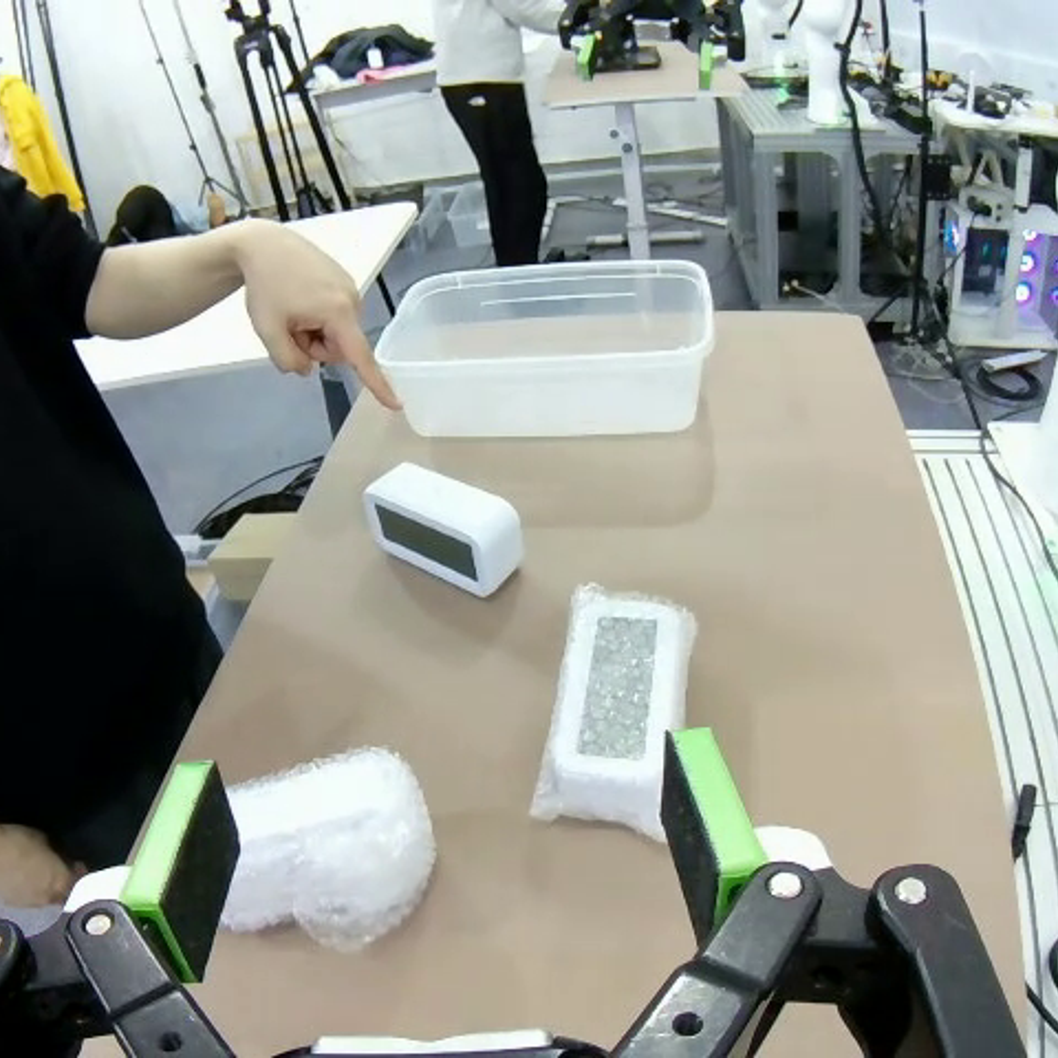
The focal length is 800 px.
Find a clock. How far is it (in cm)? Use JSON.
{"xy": [455, 530], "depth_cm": 60.8}
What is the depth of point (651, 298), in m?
0.833
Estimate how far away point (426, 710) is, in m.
0.573
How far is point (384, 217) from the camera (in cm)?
141.4
